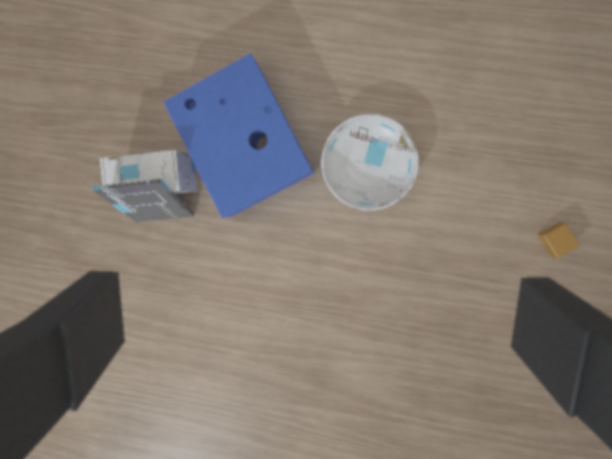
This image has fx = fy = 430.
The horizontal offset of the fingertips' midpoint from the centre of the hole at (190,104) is 19 cm.
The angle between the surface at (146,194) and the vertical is 24 deg.
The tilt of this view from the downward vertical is 6 deg.
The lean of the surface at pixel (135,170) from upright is 90 deg.
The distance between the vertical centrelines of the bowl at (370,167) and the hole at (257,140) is 11 cm.
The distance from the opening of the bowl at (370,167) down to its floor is 2 cm.
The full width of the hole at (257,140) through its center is 2 cm.
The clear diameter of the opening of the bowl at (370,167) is 9 cm.
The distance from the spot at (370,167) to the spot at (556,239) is 20 cm.
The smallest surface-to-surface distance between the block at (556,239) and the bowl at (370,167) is 14 cm.
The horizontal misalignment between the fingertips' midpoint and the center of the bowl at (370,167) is 7 cm.
